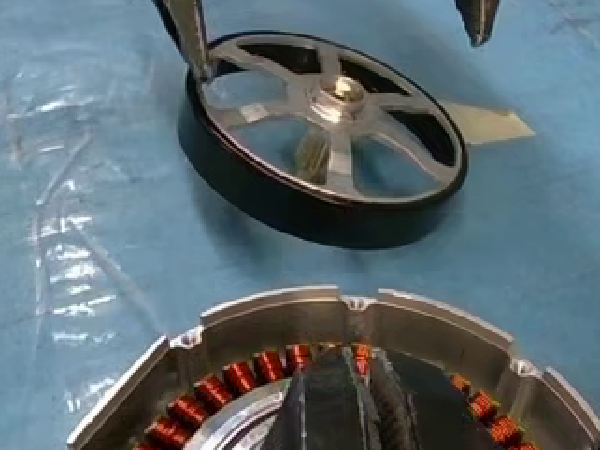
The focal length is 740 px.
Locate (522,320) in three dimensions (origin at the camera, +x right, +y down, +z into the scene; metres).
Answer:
(0.061, 0.027, 0.204)

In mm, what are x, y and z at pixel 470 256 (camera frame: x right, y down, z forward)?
(50, 10, 222)

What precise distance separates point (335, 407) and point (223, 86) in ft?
0.531

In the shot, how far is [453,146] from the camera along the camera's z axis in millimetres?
229

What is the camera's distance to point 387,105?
232mm

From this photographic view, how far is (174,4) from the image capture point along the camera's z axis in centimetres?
17.7

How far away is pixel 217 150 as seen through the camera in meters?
0.191

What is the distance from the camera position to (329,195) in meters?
0.192

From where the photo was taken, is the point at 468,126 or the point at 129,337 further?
the point at 468,126

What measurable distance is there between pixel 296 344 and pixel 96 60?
0.626 ft

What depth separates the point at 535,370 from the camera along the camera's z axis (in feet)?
0.457

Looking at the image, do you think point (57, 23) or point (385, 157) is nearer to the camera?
point (385, 157)

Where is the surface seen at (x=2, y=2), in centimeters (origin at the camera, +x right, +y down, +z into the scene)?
(-13.5, -10.0, 34.1)

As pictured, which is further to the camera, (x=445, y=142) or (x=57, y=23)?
(x=57, y=23)

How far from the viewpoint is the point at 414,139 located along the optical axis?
23.0cm

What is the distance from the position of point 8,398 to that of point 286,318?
3.07 inches

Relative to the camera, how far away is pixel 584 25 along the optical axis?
0.333 m

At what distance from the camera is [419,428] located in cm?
7.5

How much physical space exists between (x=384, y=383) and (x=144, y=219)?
0.153 metres

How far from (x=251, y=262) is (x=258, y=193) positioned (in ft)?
0.097

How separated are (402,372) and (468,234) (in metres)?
0.148

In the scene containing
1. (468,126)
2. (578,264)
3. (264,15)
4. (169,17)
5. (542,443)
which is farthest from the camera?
(264,15)

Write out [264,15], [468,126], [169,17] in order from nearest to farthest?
[169,17] < [468,126] < [264,15]
